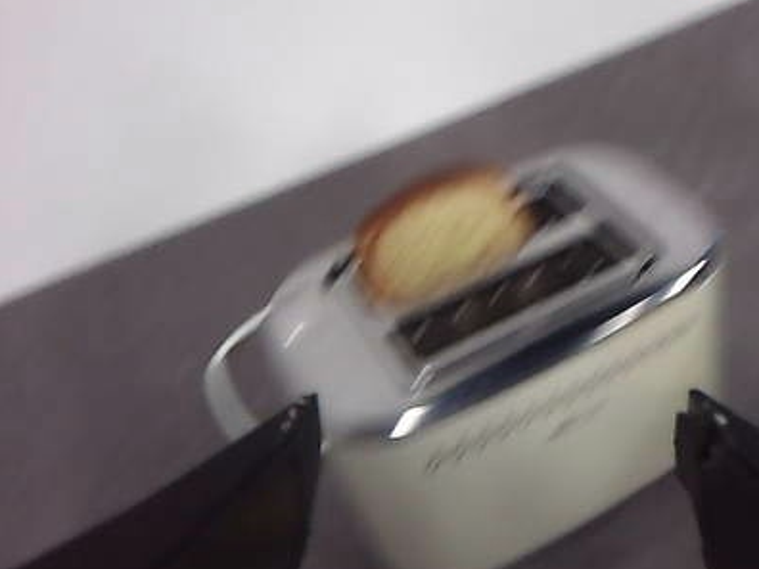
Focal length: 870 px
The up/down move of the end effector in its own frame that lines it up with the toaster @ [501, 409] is 159 millimeters down.
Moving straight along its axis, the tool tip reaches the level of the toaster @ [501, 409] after 268 millimeters.
